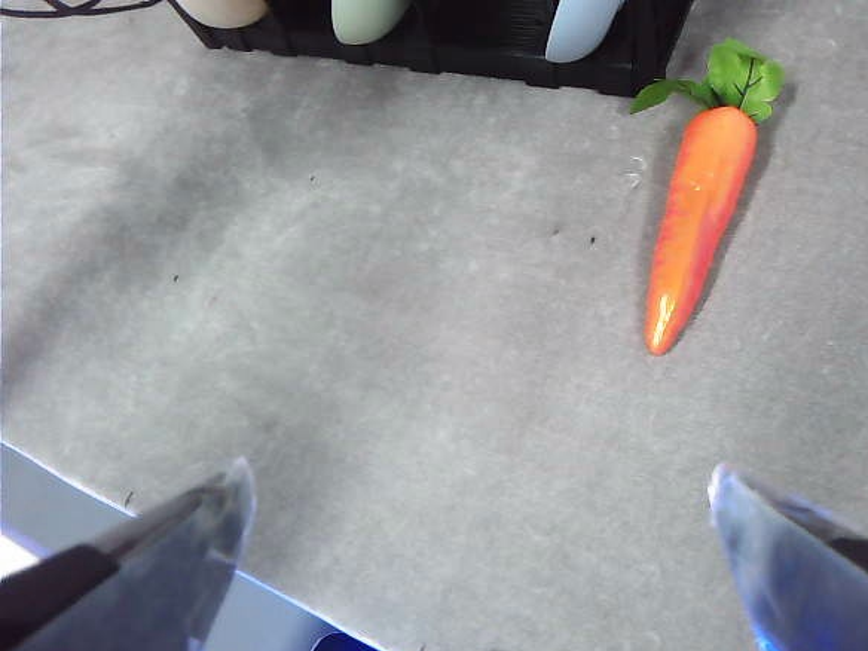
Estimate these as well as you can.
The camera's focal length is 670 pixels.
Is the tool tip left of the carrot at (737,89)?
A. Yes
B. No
A. Yes
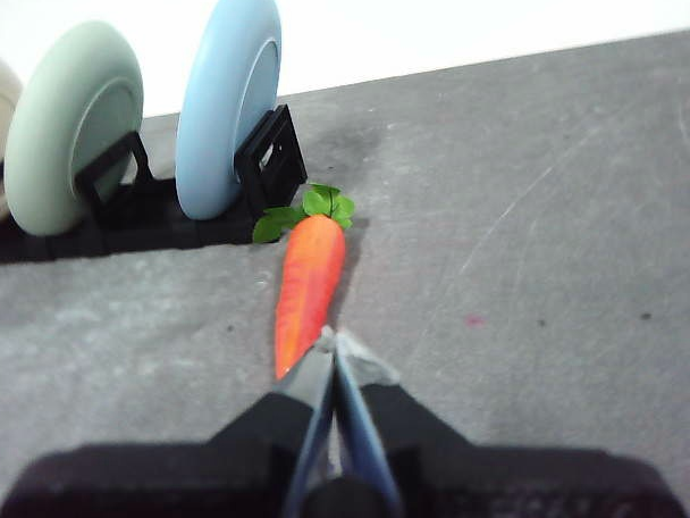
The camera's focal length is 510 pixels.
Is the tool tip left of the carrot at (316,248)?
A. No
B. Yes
A. No
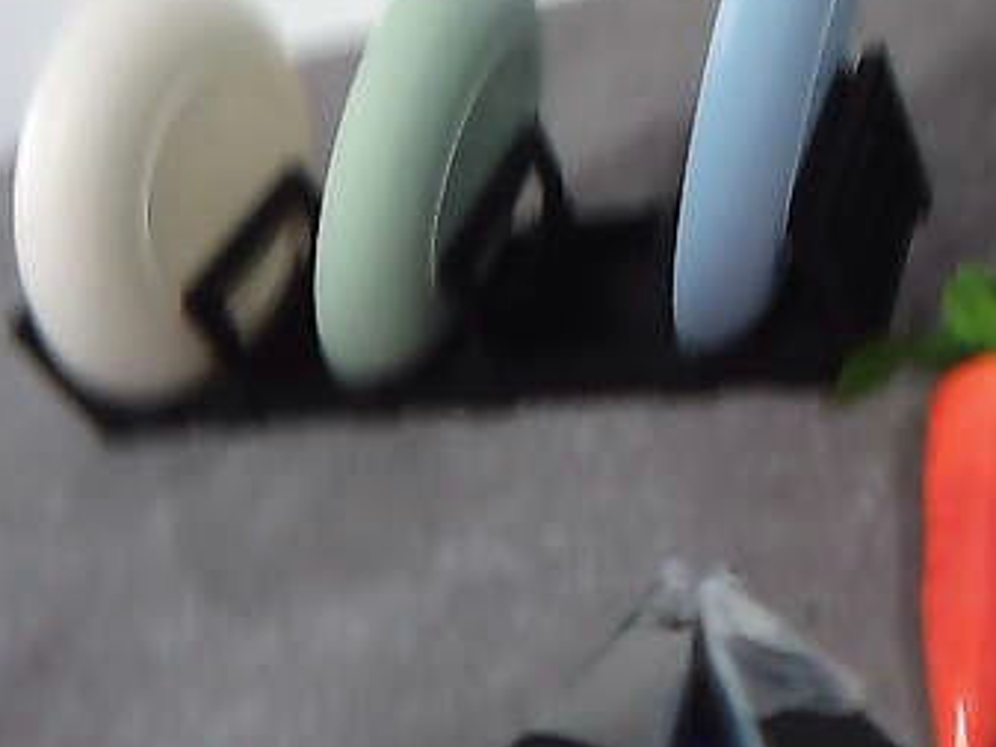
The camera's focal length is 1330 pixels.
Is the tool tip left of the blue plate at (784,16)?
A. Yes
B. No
A. Yes
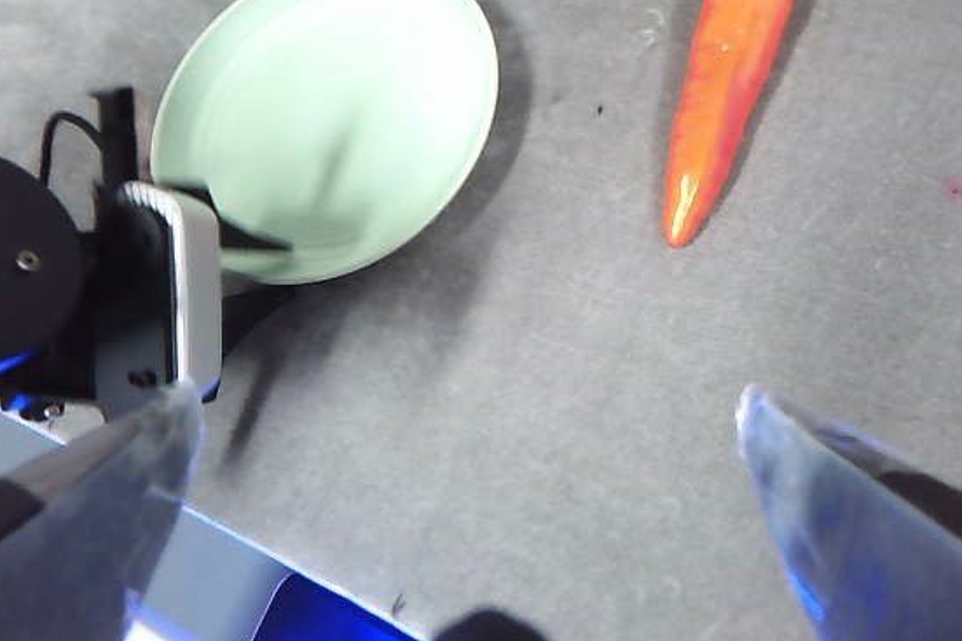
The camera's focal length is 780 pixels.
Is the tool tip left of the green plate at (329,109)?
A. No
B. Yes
A. No
